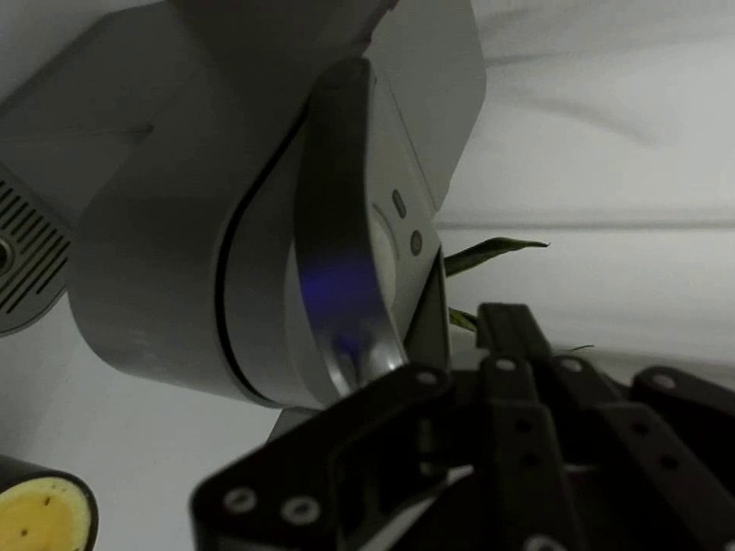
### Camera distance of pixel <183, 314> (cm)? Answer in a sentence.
Its depth is about 22.0 cm.

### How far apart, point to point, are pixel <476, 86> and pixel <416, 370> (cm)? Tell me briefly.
Roughly 31.2 cm in a straight line.

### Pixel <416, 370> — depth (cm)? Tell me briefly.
Around 12.1 cm.

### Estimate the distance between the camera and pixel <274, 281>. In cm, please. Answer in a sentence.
It's about 20.3 cm away.

